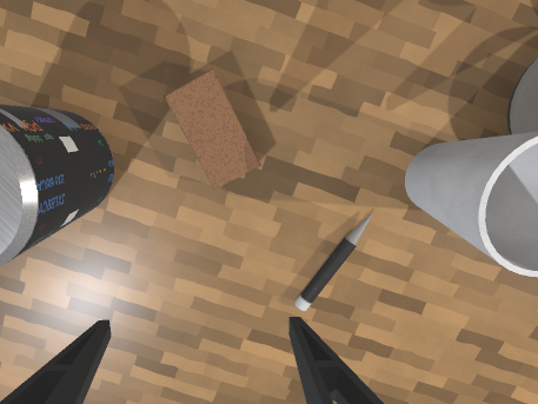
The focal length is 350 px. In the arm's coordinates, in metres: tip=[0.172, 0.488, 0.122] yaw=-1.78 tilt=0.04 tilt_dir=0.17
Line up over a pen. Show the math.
Pen: at (330, 266)
Spot straight below the gripper: (213, 226)
Gap right in the picture ≈ 0.083 m
Gap up in the picture ≈ -0.029 m
Picture right, in the arm's axes = (cos(yaw), sin(yaw)) = (cos(-1.78), sin(-1.78)) = (-0.208, -0.978)
Picture up, in the arm's axes = (-sin(yaw), cos(yaw)) = (0.978, -0.208)
Move = gap right × picture right + gap up × picture up = 0.083 × (-0.208, -0.978) + (-0.029) × (0.978, -0.208) = (-0.046, -0.075) m
Target = tip + move = (0.172, 0.488) + (-0.046, -0.075) = (0.126, 0.413) m
Distance to move = √((-0.046)² + (-0.075)²) = 0.088 m
Already lined up (within 0.02 m)? 0.088 ≥ 0.02, so no
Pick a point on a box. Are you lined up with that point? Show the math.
Box: at (212, 128)
Spot straight below the gripper: (213, 226)
Gap right in the picture ≈ 0.002 m
Gap up in the picture ≈ 0.069 m
Picture right, in the arm's axes = (cos(yaw), sin(yaw)) = (cos(-1.78), sin(-1.78)) = (-0.208, -0.978)
Picture up, in the arm's axes = (-sin(yaw), cos(yaw)) = (0.978, -0.208)
Move = gap right × picture right + gap up × picture up = 0.002 × (-0.208, -0.978) + 0.069 × (0.978, -0.208) = (0.067, -0.016) m
Target = tip + move = (0.172, 0.488) + (0.067, -0.016) = (0.239, 0.472) m
Distance to move = √(0.067² + (-0.016)²) = 0.069 m
Lined up (within 0.02 m)? 0.069 ≥ 0.02, so no
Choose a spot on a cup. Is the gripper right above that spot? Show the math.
Cup: at (524, 199)
Spot straight below the gripper: (213, 226)
Gap right in the picture ≈ 0.183 m
Gap up in the picture ≈ 0.025 m
Picture right, in the arm's axes = (cos(yaw), sin(yaw)) = (cos(-1.78), sin(-1.78)) = (-0.208, -0.978)
Picture up, in the arm's axes = (-sin(yaw), cos(yaw)) = (0.978, -0.208)
Move = gap right × picture right + gap up × picture up = 0.183 × (-0.208, -0.978) + 0.025 × (0.978, -0.208) = (-0.014, -0.184) m
Target = tip + move = (0.172, 0.488) + (-0.014, -0.184) = (0.158, 0.304) m
Distance to move = √((-0.014)² + (-0.184)²) = 0.185 m
Lined up (within 0.02 m)? 0.185 ≥ 0.02, so no
